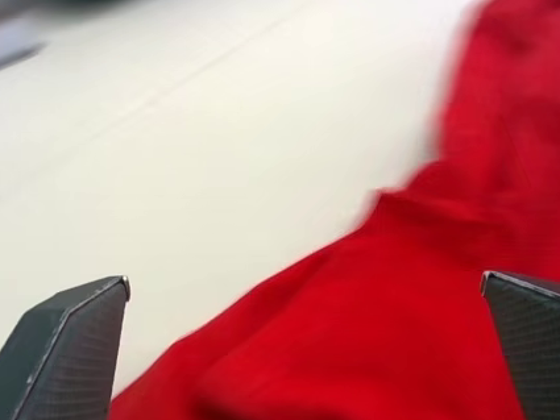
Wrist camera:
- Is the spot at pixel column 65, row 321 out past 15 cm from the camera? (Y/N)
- N
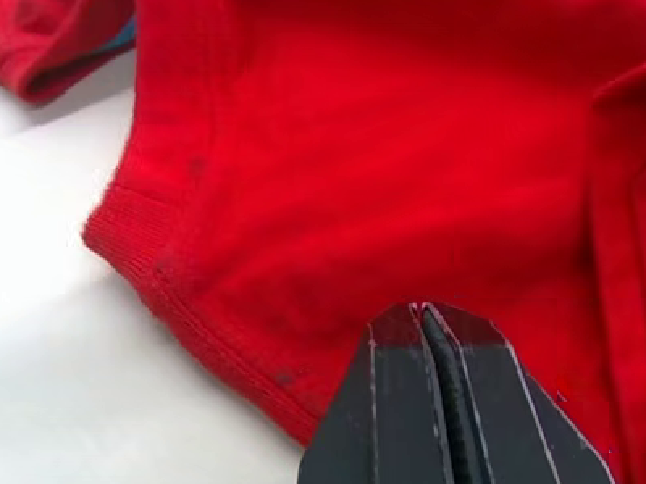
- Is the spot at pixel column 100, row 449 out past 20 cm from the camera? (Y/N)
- N
